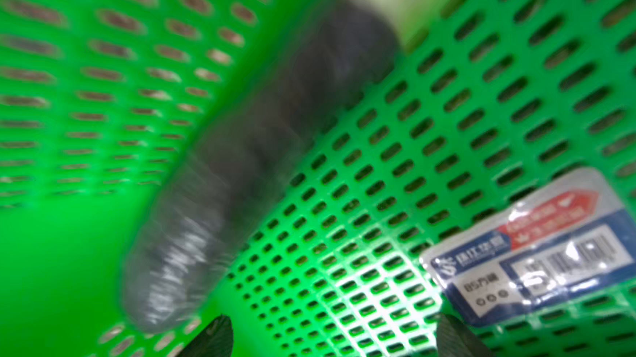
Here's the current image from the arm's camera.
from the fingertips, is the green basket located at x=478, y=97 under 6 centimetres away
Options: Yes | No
No
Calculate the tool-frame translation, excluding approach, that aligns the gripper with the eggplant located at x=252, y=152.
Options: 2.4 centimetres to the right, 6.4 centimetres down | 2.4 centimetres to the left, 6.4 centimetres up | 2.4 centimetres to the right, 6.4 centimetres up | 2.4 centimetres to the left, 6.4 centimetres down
2.4 centimetres to the left, 6.4 centimetres up
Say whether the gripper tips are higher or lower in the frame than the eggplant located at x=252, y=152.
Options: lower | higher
lower
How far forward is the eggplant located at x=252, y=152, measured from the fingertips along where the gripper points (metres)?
0.006 metres
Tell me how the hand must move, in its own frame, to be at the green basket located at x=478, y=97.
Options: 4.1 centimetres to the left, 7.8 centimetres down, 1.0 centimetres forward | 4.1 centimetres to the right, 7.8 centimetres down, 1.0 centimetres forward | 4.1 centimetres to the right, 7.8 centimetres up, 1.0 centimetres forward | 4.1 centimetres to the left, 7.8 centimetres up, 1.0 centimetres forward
4.1 centimetres to the right, 7.8 centimetres up, 1.0 centimetres forward
